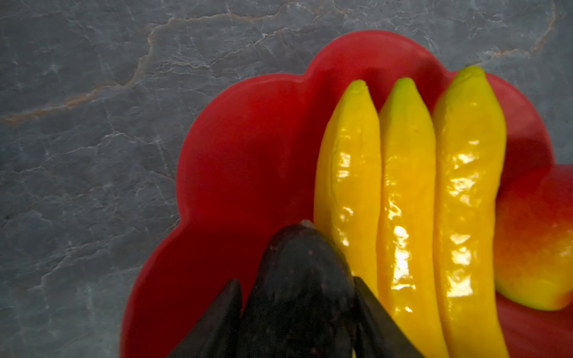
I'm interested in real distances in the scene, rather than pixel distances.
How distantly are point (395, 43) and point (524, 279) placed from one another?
0.140 meters

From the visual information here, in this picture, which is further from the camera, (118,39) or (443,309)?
(118,39)

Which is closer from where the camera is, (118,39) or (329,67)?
(329,67)

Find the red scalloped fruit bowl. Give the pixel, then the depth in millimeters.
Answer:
(248, 155), 108 millimeters

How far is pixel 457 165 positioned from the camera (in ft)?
0.335

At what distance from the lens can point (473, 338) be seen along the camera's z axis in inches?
4.20

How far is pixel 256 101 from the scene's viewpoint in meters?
0.101

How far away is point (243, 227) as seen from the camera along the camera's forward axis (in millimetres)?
110

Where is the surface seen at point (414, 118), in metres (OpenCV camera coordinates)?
(0.061, -0.026, 0.098)

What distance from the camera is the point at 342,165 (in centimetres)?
9.6

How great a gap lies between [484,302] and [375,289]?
0.205 feet

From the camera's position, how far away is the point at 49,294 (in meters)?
0.118

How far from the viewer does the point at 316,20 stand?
6.62 inches

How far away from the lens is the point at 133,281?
0.125m

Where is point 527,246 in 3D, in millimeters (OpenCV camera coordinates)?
(127, 35, 107)

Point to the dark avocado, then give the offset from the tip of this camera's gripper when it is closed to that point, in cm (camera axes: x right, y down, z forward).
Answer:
(303, 272), offset (0.6, -1.8, -2.1)

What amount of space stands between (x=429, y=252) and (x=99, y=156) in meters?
0.206

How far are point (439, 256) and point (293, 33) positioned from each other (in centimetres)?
17.6

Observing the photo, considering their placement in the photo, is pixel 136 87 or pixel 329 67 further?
pixel 136 87
